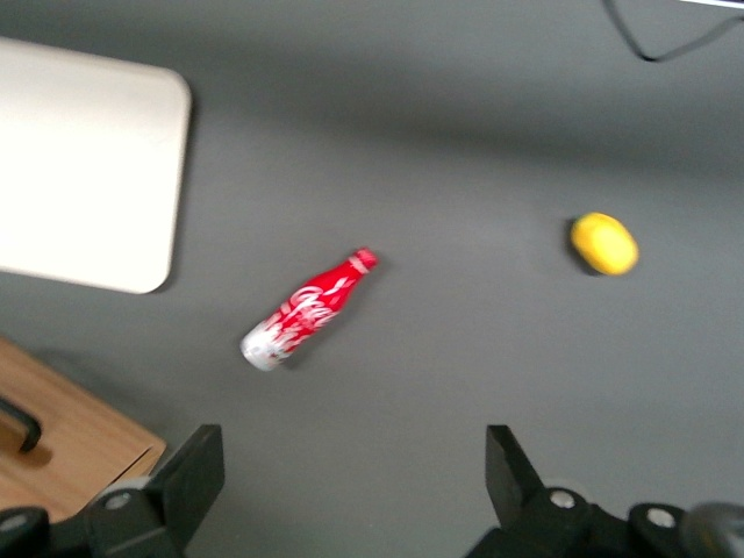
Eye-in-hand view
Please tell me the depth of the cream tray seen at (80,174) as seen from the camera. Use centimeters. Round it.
About 55 centimeters from the camera.
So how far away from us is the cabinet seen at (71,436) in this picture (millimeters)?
It's 507 millimeters away.
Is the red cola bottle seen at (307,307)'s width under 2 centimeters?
No
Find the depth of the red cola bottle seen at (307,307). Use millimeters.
It's roughly 525 millimeters from the lens.
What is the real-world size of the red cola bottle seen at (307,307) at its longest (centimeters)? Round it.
Around 20 centimeters long.
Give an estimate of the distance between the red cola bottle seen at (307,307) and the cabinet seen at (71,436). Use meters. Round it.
It's about 0.31 meters.
